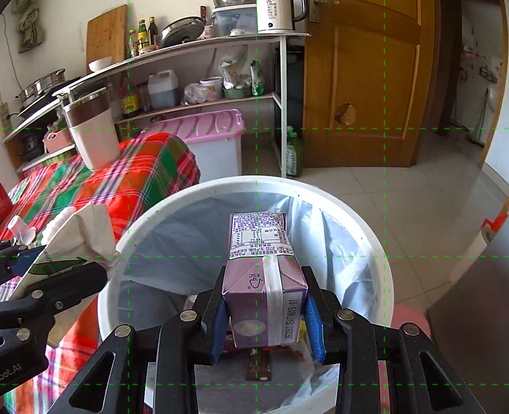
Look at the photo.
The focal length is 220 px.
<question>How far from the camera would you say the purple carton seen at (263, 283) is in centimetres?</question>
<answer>~9.0 cm</answer>
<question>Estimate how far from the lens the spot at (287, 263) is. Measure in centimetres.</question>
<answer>~9.8 cm</answer>
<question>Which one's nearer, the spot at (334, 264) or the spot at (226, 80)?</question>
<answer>the spot at (334, 264)</answer>
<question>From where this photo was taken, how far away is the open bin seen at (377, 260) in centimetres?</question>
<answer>~15.3 cm</answer>
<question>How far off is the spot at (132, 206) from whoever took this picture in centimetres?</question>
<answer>~24.4 cm</answer>
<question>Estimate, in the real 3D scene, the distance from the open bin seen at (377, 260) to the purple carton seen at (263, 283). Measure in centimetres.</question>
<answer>~11.3 cm</answer>
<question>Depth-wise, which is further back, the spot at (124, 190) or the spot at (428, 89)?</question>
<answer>the spot at (428, 89)</answer>
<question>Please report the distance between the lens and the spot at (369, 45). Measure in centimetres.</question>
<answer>~75.8 cm</answer>
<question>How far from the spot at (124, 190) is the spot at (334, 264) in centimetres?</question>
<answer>~27.4 cm</answer>
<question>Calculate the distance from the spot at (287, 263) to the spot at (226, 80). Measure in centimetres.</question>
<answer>~113.3 cm</answer>
